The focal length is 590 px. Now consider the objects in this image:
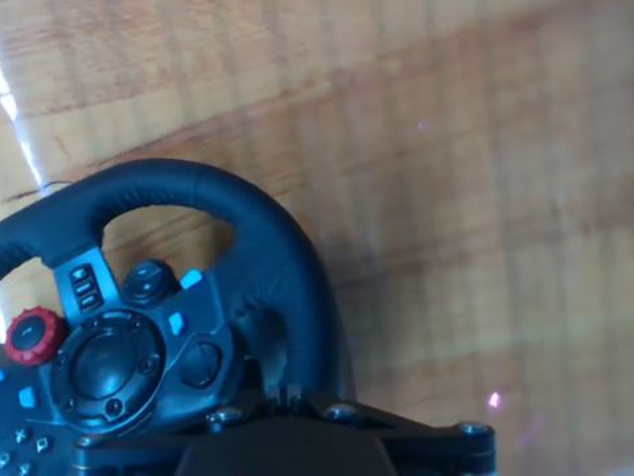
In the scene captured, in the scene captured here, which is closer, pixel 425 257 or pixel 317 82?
pixel 317 82

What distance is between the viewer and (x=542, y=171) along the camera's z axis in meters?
0.503

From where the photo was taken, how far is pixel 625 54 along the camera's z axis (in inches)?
19.08

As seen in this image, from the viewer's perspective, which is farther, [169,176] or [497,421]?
[497,421]

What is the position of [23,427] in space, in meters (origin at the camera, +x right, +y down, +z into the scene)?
(-0.165, 0.107, 0.333)

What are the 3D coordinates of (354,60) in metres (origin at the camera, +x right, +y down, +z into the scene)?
(0.030, -0.140, 0.470)

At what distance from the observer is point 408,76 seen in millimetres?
476

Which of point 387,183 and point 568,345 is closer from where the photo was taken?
point 387,183

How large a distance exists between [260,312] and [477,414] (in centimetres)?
30.1

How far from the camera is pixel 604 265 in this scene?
20.76 inches

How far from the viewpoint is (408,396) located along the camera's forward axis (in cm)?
54.5

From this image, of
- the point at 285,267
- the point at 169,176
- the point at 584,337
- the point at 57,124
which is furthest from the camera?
the point at 584,337

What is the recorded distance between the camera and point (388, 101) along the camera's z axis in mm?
480

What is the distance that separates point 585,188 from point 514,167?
2.52 inches

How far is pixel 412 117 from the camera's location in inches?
19.08

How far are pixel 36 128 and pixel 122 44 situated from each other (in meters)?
0.096

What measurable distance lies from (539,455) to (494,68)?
354 mm

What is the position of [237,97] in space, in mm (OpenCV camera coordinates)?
(-63, -112, 471)

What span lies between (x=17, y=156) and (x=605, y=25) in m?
0.476

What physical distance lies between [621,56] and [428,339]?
27.8 centimetres

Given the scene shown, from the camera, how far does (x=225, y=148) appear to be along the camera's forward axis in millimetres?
480

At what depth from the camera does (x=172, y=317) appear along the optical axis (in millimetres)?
351

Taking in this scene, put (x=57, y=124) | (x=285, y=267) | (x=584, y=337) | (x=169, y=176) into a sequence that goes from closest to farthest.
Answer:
(x=285, y=267) < (x=169, y=176) < (x=57, y=124) < (x=584, y=337)
